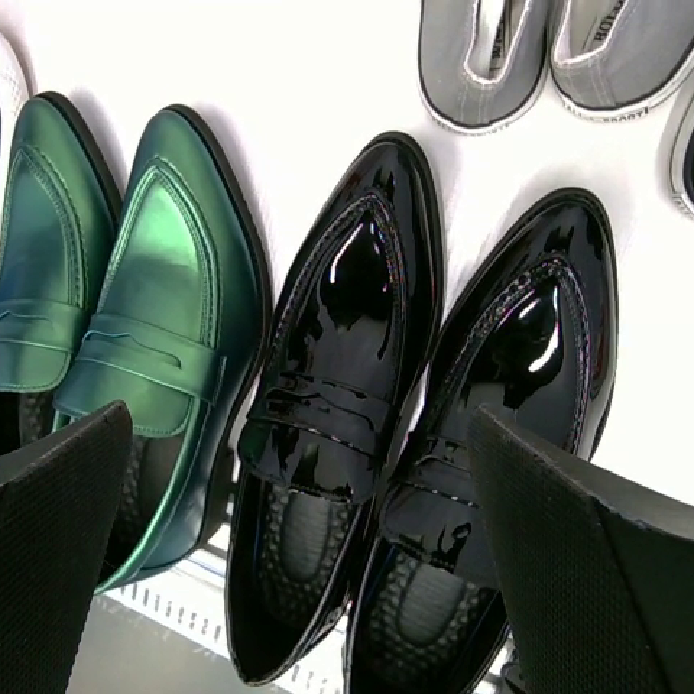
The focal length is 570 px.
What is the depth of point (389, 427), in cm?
29.5
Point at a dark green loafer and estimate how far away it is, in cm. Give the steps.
Pixel: (175, 340)
Opposite edges: (107, 589), (217, 144)
Size in the image = √((217 - 107)² + (589 - 144)²) = 458 px
Real size ≈ 26.9 cm
Depth = focal length × real size / size in the image = 570 × 26.9 / 458 = 33.5 cm
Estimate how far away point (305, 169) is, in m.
0.35
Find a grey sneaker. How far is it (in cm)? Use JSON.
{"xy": [480, 46], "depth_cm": 24.7}
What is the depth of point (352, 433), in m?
0.28
